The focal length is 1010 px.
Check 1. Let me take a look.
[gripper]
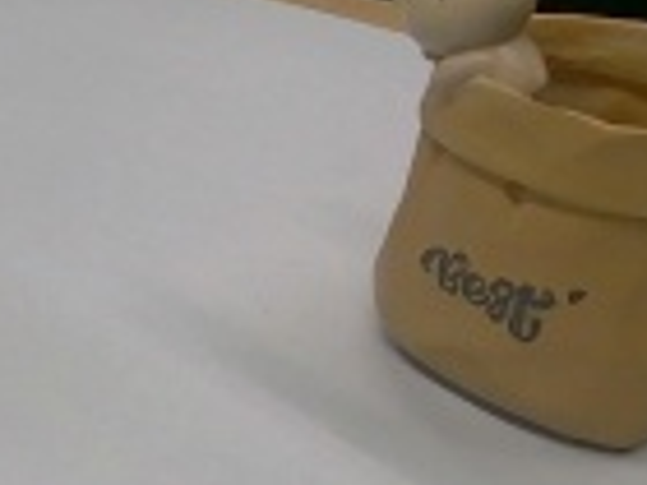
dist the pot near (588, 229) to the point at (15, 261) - 17 cm
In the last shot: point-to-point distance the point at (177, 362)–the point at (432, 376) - 6 cm
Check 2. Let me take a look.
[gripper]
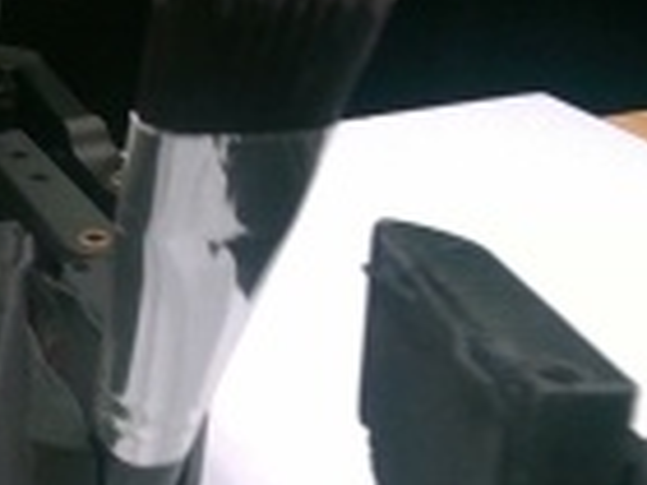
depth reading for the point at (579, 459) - 8 cm
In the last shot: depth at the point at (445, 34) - 125 cm
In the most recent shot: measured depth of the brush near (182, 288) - 10 cm
